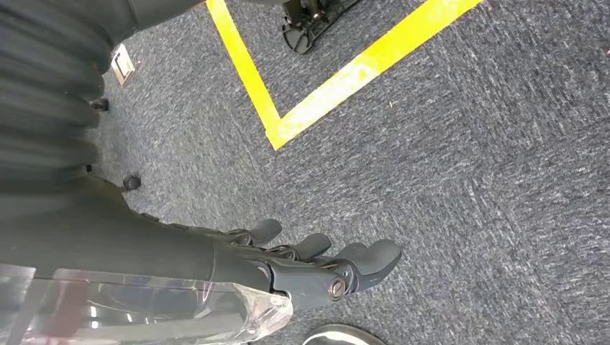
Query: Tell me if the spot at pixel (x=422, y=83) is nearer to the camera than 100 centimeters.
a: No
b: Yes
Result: b: Yes
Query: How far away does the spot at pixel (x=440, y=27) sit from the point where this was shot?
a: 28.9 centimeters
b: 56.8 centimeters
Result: b: 56.8 centimeters
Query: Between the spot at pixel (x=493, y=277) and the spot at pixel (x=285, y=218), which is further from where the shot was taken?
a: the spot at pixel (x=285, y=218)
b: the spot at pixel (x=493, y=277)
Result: a: the spot at pixel (x=285, y=218)
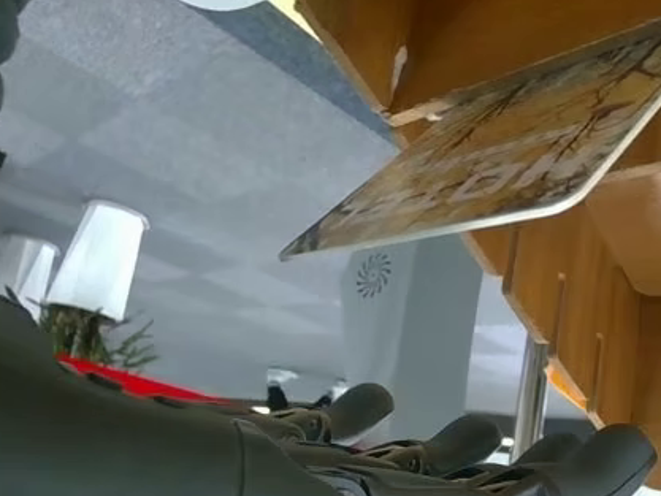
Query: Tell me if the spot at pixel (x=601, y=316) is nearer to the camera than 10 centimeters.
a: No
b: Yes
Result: a: No
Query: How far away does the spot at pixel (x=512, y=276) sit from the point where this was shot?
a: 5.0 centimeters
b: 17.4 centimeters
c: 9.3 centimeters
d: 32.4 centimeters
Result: b: 17.4 centimeters
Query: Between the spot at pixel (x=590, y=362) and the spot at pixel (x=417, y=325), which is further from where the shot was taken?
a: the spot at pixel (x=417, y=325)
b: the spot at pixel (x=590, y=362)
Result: a: the spot at pixel (x=417, y=325)
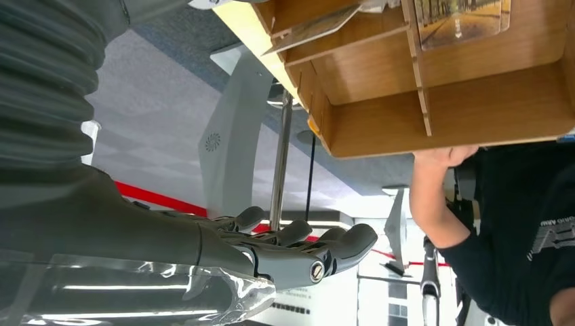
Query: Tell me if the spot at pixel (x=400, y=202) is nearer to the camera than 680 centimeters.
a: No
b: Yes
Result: b: Yes
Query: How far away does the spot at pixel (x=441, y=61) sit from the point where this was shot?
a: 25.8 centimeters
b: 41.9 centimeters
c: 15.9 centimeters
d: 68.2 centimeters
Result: a: 25.8 centimeters
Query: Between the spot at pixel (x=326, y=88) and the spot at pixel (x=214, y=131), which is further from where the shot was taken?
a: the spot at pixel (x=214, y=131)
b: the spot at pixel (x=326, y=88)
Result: a: the spot at pixel (x=214, y=131)
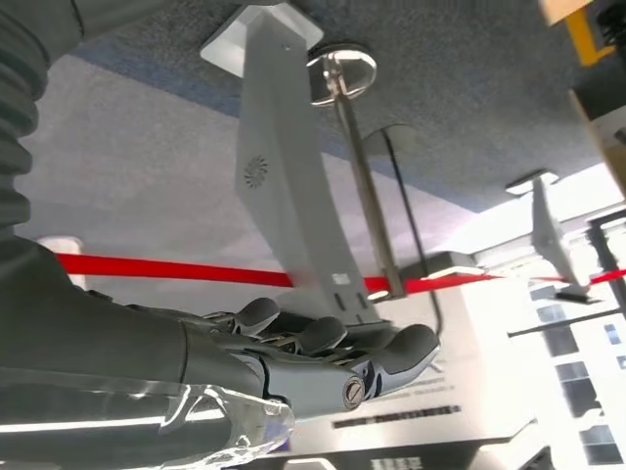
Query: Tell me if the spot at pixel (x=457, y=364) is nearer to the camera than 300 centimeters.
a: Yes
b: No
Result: b: No
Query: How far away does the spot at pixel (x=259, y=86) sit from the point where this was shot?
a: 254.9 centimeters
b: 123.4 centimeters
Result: b: 123.4 centimeters
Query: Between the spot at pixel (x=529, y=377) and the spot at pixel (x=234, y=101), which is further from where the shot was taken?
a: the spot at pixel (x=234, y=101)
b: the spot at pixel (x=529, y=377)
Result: b: the spot at pixel (x=529, y=377)
